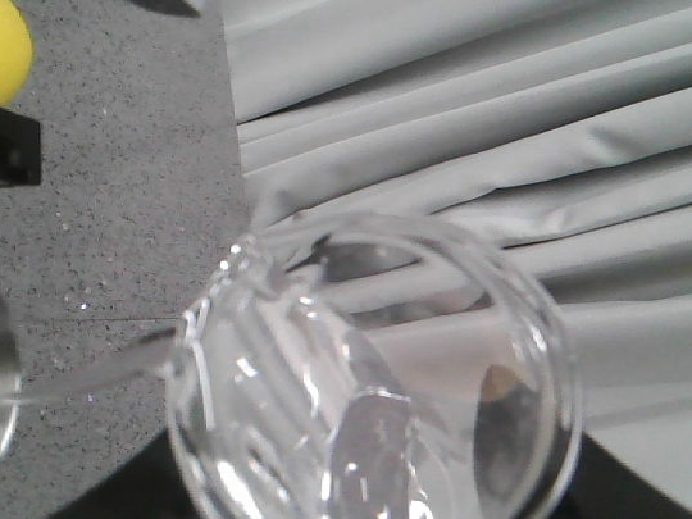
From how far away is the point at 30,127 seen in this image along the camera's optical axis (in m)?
0.18

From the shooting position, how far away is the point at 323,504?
7.7 cm

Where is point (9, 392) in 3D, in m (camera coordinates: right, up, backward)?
(-0.088, -0.035, -0.172)

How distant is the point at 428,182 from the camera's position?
0.57 m

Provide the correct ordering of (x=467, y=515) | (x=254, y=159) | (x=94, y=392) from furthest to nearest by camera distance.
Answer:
(x=254, y=159)
(x=94, y=392)
(x=467, y=515)

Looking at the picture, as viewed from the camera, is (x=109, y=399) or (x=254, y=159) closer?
(x=109, y=399)

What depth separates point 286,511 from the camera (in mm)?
79

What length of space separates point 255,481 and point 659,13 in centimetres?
60.1

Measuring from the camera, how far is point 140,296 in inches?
18.46

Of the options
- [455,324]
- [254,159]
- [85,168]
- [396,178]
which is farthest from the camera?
[254,159]

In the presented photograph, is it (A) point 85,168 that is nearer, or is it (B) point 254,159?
(A) point 85,168

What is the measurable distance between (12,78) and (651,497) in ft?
1.01

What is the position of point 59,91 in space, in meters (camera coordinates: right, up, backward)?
(-0.191, 0.113, -0.430)

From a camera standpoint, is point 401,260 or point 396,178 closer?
point 401,260

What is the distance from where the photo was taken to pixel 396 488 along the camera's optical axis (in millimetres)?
79

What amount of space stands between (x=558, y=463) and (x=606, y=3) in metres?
0.60

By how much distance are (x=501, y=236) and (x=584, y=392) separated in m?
0.16

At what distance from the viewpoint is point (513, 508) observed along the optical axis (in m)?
0.10

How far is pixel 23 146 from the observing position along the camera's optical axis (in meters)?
0.17

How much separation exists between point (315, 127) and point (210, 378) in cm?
56.0

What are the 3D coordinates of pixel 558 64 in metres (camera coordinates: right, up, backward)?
(0.186, 0.171, -0.540)

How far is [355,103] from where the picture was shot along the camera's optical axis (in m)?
0.64

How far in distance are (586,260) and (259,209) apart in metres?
0.32
